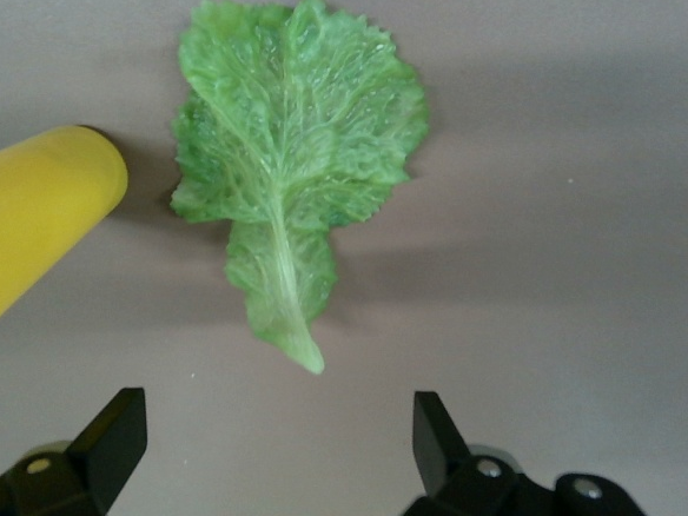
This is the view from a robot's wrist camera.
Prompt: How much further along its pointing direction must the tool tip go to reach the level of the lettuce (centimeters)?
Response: ~6.3 cm.

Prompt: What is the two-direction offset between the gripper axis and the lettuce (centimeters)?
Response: Right 0.2 cm / up 7.0 cm.

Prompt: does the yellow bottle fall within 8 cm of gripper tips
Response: No.

